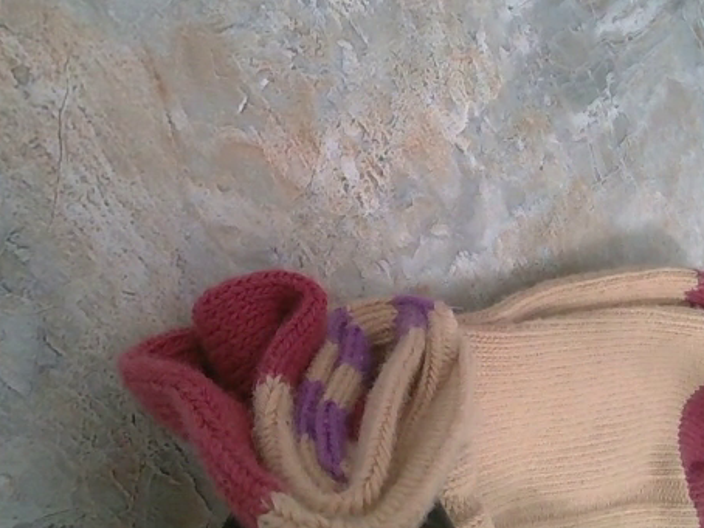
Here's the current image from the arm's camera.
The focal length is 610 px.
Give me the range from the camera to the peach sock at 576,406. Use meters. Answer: roughly 0.151 m
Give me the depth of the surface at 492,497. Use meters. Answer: roughly 0.143 m
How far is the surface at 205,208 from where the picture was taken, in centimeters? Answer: roughly 9.8 cm
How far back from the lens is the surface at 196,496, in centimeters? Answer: roughly 10.3 cm
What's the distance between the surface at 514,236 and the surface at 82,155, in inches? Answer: roughly 3.7 in
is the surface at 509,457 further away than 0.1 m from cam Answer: yes
